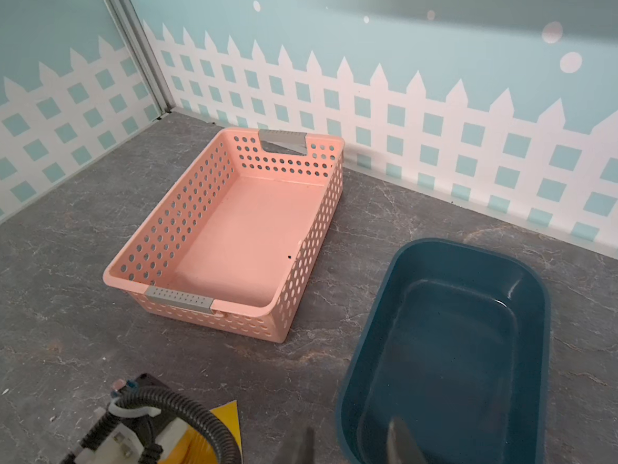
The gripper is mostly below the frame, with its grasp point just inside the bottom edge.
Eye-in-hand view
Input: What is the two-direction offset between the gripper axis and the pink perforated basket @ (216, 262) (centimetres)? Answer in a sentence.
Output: It's 18.3 cm to the left and 16.1 cm down in the gripper's frame.
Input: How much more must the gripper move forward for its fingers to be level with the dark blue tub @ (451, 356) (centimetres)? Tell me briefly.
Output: That'd be 23.2 cm.
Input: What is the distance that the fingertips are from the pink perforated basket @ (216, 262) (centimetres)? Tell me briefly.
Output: Estimated at 44.9 cm.
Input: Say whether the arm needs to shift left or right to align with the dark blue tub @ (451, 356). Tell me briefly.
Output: right
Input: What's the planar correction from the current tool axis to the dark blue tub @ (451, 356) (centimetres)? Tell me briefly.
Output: It's 11.5 cm to the right and 19.1 cm down.
